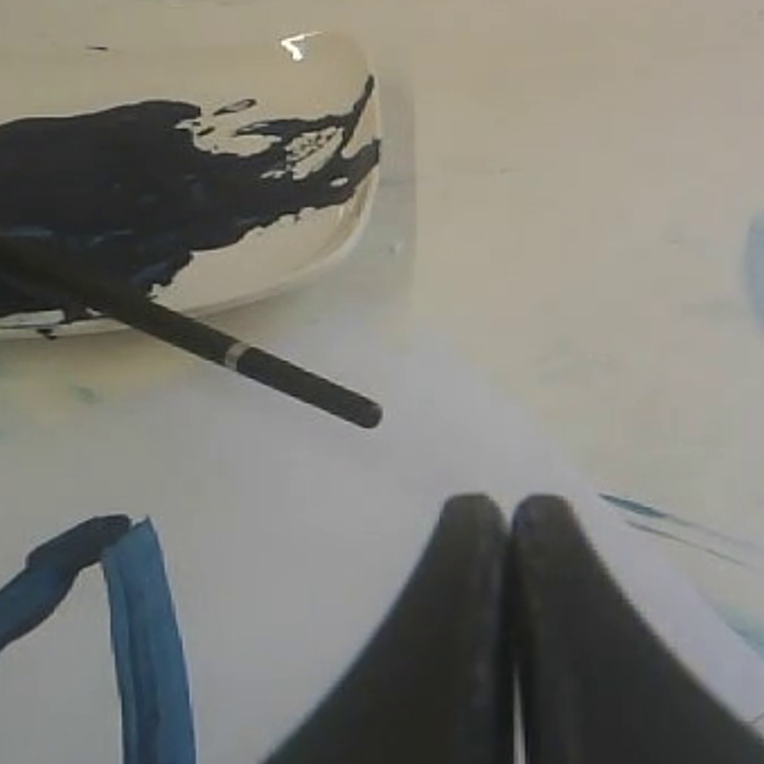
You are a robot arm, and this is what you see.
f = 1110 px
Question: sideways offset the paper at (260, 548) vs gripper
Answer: 64mm to the left, more or less.

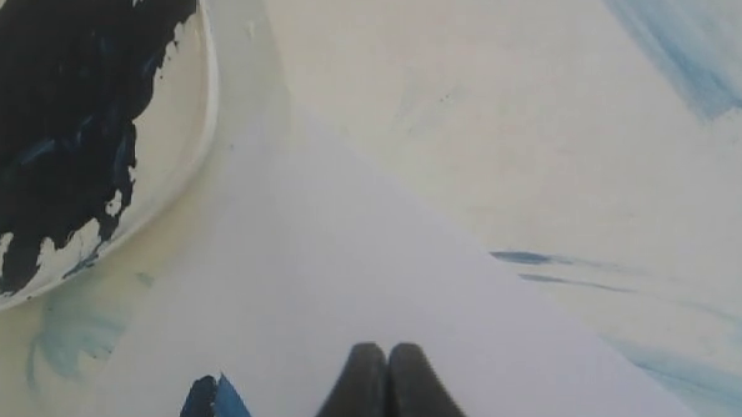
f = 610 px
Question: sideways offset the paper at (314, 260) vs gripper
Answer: 24mm to the left, more or less.

